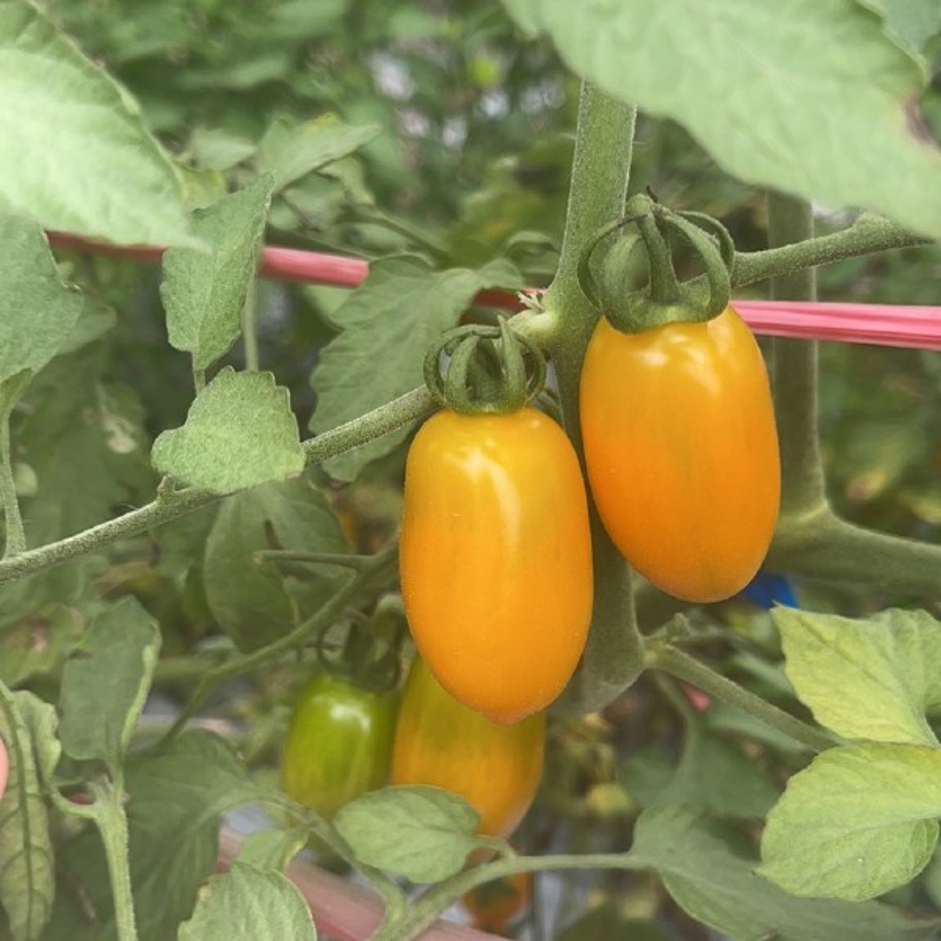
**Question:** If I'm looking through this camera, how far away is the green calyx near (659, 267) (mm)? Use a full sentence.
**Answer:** In this image, the depth of the green calyx near (659, 267) is roughly 228 millimeters.

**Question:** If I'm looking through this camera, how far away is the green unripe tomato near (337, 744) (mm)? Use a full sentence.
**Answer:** In this image, the depth of the green unripe tomato near (337, 744) is roughly 306 millimeters.

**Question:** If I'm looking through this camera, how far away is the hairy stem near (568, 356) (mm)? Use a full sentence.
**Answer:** In this image, the depth of the hairy stem near (568, 356) is roughly 245 millimeters.

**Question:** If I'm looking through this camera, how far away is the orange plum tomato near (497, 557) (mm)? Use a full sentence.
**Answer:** In this image, the depth of the orange plum tomato near (497, 557) is roughly 234 millimeters.

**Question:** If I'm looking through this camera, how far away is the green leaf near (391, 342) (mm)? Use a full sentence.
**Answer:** In this image, the depth of the green leaf near (391, 342) is roughly 274 millimeters.

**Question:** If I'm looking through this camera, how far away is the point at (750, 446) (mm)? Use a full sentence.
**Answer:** In this image, the depth of the point at (750, 446) is roughly 232 millimeters.

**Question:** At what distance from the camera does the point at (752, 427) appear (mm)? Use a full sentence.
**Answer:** The scene depth at the point at (752, 427) is 232 millimeters.

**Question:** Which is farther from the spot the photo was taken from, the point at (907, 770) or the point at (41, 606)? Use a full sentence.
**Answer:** Of the point at (907, 770) and the point at (41, 606), the one farther from the camera is the point at (41, 606).

